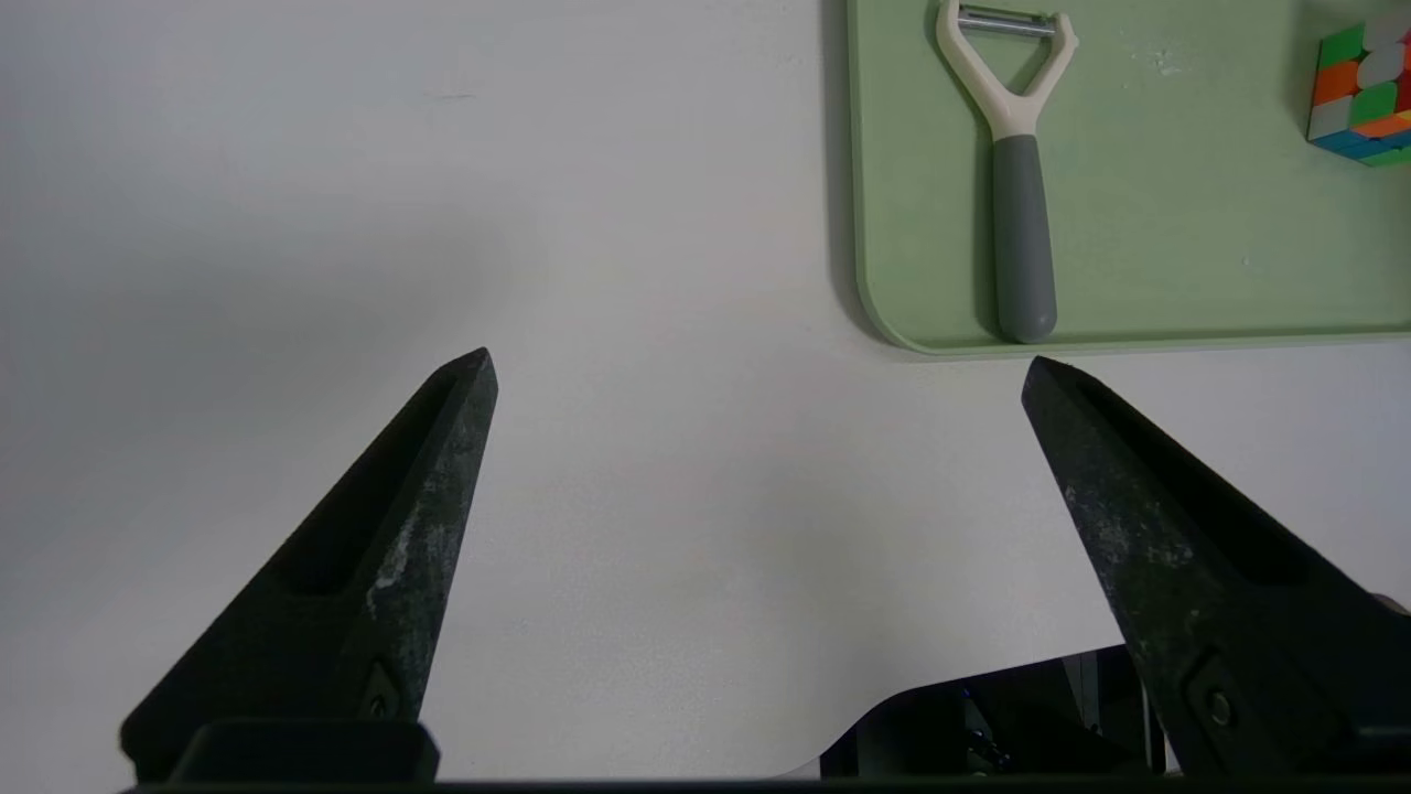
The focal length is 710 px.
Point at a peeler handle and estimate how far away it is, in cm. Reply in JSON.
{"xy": [1021, 207], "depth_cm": 28.9}
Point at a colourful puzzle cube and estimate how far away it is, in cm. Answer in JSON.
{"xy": [1359, 122], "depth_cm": 34.4}
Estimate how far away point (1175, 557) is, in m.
0.083
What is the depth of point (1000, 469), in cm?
31.1
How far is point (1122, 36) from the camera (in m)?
0.325
